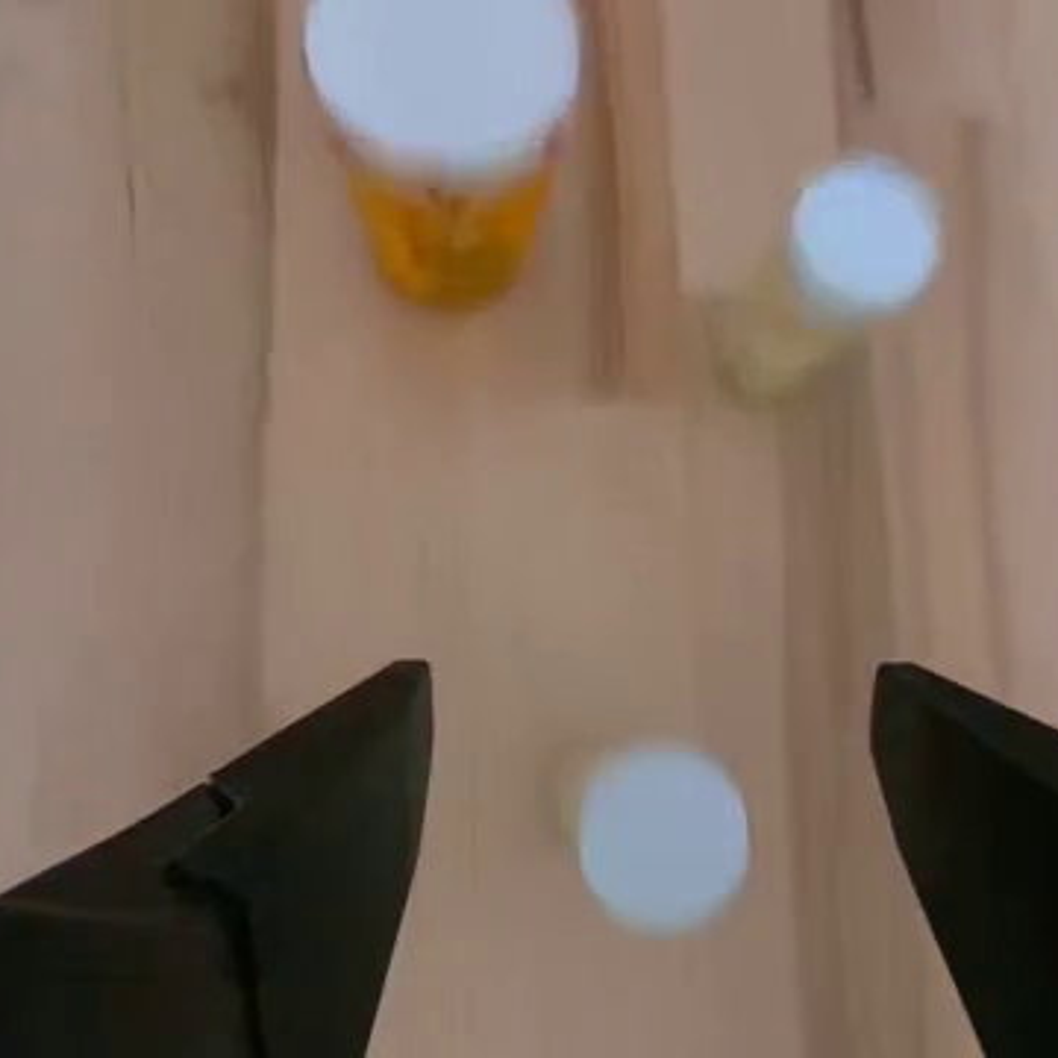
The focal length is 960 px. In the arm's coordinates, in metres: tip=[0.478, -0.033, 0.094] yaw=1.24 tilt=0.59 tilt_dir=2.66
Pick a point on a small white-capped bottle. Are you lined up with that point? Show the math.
Small white-capped bottle: pixel (665, 839)
Going straight down, the gripper lands at: (583, 721)
Offset right in the image ≈ 0.006 m
Offset up in the image ≈ -0.019 m
Image right, in the arm's axes = (cos(yaw), sin(yaw)) = (cos(1.24), sin(1.24)) = (0.325, 0.946)
Image up, in the arm's axes = (-sin(yaw), cos(yaw)) = (-0.946, 0.325)
Move = offset right × image right + offset up × image up = 0.006 × (0.325, 0.946) + (-0.019) × (-0.946, 0.325) = (0.020, 0.000) m
Goal = tip + move = (0.478, -0.033) + (0.020, 0.000) = (0.498, -0.033) m
Distance to move = √(0.020² + 0.000²) = 0.02000 m
Lined up (within 0.02 m)? 0.02000 ≥ 0.02, so no
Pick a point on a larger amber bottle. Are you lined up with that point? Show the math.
Larger amber bottle: pixel (436, 133)
Going straight down, the gripper lands at: (583, 721)
Offset right in the image ≈ -0.031 m
Offset up in the image ≈ 0.090 m
Image right, in the arm's axes = (cos(yaw), sin(yaw)) = (cos(1.24), sin(1.24)) = (0.325, 0.946)
Image up, in the arm's axes = (-sin(yaw), cos(yaw)) = (-0.946, 0.325)
Move = offset right × image right + offset up × image up = -0.031 × (0.325, 0.946) + 0.090 × (-0.946, 0.325) = (-0.095, 0.000) m
Goal = tip + move = (0.478, -0.033) + (-0.095, 0.000) = (0.383, -0.033) m
Distance to move = √((-0.095)² + 0.000²) = 0.095 m
Lined up (within 0.02 m)? 0.095 ≥ 0.02, so no
